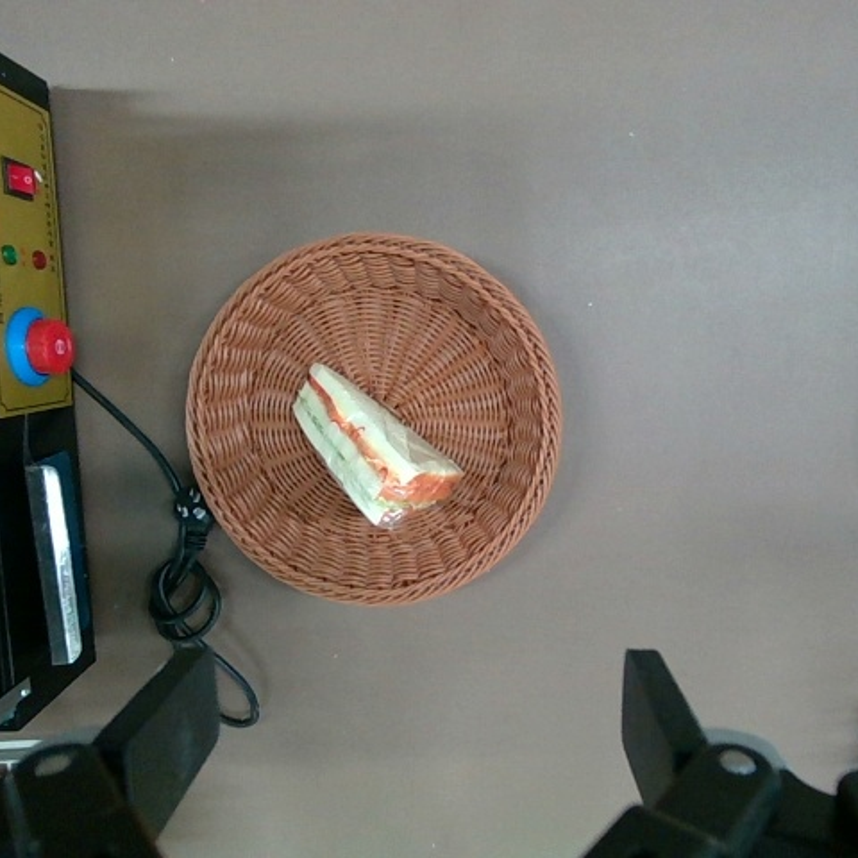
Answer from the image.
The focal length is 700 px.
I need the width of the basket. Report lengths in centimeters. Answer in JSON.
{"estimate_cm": 28.9}

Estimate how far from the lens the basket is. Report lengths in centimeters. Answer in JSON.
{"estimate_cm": 56.9}

